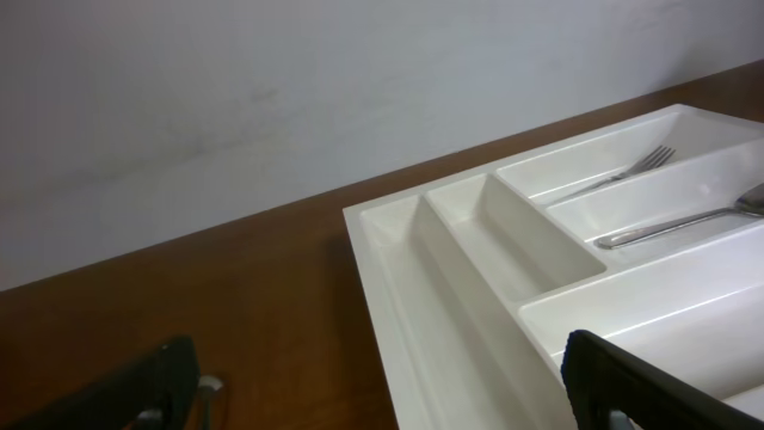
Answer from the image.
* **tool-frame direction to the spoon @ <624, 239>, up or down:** Down
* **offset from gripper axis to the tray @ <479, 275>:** Right by 7.3 centimeters, down by 9.7 centimeters
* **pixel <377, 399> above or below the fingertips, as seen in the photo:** Below
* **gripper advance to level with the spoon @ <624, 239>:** 24.7 centimeters
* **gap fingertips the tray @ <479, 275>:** 21.1 centimeters
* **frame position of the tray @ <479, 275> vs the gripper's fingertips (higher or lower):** Higher
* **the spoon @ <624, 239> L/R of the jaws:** Right
